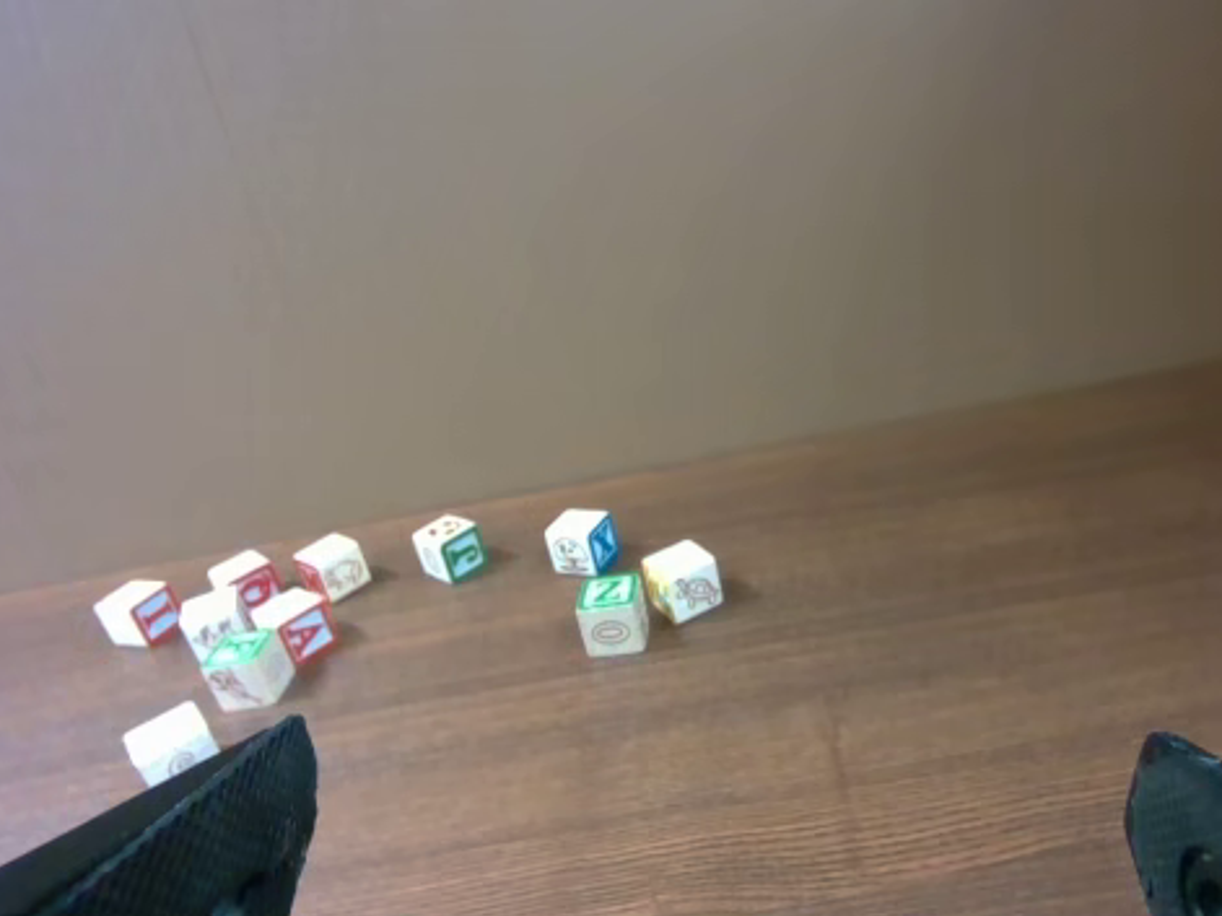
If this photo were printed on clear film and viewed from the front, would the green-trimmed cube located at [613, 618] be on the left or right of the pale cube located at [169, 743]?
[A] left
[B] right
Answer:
B
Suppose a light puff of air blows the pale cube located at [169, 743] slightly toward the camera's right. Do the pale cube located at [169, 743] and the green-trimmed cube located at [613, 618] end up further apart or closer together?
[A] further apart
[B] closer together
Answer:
B
